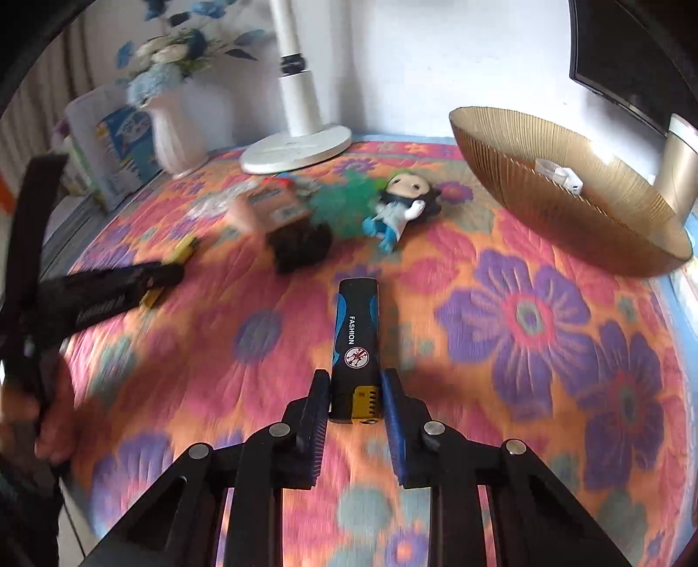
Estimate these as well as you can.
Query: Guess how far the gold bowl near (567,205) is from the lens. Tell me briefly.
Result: It's about 0.098m away.
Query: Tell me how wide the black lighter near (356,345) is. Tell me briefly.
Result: Just about 0.021m.
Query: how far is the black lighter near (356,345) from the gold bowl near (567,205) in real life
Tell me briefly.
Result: It's about 0.133m.
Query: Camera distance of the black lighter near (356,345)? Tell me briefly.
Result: Close to 0.123m.
